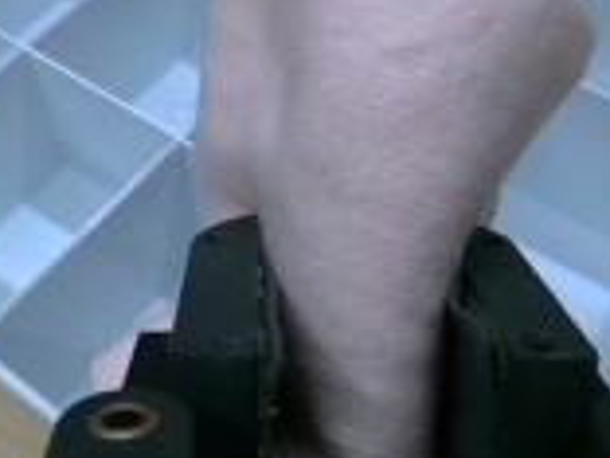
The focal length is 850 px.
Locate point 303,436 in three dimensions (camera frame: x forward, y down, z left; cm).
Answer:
(9.1, 2.2, 0.0)

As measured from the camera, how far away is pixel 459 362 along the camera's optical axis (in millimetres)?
84

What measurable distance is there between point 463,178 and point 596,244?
0.661 feet

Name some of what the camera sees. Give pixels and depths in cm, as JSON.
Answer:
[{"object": "pink cloth", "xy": [385, 119], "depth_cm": 8.1}]

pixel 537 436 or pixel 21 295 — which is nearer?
pixel 537 436

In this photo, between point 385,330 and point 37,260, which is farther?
point 37,260

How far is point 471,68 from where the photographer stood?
0.260 feet

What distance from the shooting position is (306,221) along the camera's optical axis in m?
0.087

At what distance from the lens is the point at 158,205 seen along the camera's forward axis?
0.241 metres

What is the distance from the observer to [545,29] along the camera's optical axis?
8.0cm

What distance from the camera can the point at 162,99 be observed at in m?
0.307

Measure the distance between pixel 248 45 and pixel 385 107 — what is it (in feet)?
0.076

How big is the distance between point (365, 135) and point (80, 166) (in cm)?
21.7

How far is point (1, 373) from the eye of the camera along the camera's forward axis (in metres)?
0.165

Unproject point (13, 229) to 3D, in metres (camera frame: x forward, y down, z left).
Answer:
(0.278, 0.000, 0.097)

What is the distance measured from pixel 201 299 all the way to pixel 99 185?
209 mm

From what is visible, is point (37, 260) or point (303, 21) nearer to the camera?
point (303, 21)

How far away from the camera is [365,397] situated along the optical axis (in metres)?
0.086
